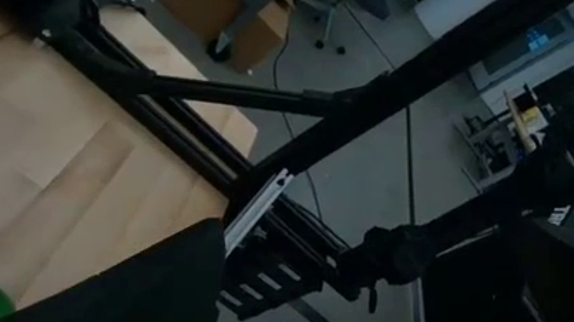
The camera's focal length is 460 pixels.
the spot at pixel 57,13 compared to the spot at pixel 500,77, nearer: the spot at pixel 57,13
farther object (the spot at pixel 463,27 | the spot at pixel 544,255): the spot at pixel 463,27
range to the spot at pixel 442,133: 502 cm
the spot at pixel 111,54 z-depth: 65 cm
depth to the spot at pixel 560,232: 9 cm
